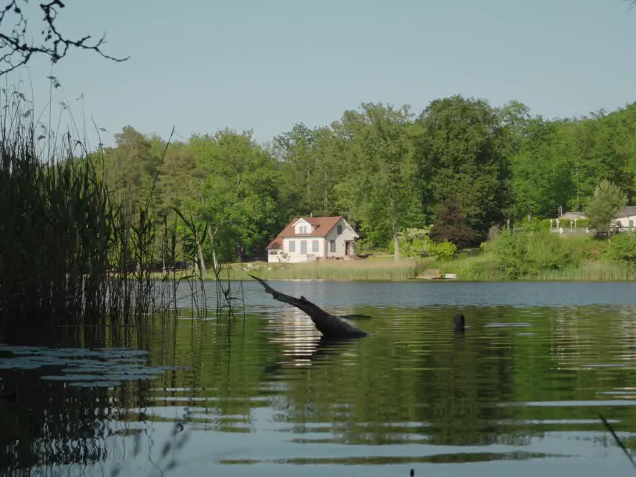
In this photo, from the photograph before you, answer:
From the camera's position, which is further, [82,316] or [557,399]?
[82,316]

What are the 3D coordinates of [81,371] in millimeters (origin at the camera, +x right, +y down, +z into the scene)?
(-1953, 1104, 7774)

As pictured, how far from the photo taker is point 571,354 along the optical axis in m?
10.4

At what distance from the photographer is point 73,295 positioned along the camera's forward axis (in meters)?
11.8

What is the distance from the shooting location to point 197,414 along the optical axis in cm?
591

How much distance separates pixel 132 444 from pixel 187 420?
0.80m

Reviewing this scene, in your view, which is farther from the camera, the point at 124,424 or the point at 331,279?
the point at 331,279

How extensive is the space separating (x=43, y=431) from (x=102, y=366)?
306cm

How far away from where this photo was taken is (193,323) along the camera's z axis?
52.1 ft

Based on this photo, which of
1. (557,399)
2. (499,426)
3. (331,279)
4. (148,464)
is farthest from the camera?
(331,279)

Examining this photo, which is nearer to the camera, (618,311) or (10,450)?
(10,450)

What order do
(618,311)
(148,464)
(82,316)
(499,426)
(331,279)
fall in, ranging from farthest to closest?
(331,279) → (618,311) → (82,316) → (499,426) → (148,464)

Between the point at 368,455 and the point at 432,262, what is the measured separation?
2881 inches

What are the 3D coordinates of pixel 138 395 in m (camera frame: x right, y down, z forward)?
(-1.28, 1.12, 6.70)

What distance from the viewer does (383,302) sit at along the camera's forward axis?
28963mm

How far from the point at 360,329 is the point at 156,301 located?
12.5 m

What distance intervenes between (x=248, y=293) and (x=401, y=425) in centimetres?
3094

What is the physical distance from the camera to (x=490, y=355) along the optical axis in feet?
33.5

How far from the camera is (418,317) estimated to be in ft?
62.4

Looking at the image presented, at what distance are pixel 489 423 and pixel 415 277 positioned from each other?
64.0 metres

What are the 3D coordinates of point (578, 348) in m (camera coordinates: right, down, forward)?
(3.11, 1.31, 11.35)

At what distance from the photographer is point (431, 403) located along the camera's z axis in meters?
6.31

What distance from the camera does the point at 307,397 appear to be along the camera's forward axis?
6742mm
